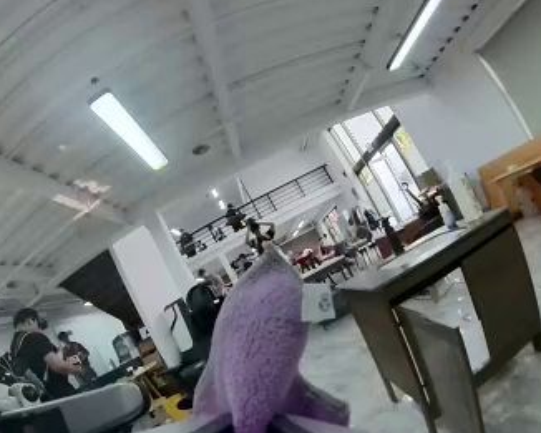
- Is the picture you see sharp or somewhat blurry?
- Somewhat blurry
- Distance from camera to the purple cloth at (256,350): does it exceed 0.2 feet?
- yes
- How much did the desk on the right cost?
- I can't tell from the photo.
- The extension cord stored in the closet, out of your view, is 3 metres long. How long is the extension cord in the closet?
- The extension cord is 3 metres long.
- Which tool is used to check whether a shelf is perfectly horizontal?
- A spirit level
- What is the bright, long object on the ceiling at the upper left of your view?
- A ceiling light
